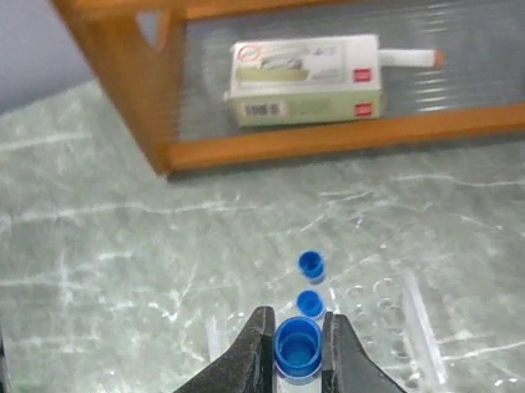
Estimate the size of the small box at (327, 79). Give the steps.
Actual size ≈ 10.9 cm
Opposite edges: (231, 85), (380, 76)
Apparent size = √((380 - 231)² + (85 - 76)²) = 149 px
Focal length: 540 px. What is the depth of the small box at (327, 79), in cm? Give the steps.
Depth = focal length · actual size / apparent size = 540 · 10.9 / 149 = 39.5 cm
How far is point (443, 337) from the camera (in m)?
0.352
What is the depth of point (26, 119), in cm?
47.5
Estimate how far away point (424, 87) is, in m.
0.434
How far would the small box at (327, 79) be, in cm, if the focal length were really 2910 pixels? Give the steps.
Depth = focal length · actual size / apparent size = 2910 · 10.9 / 149 = 212.9 cm
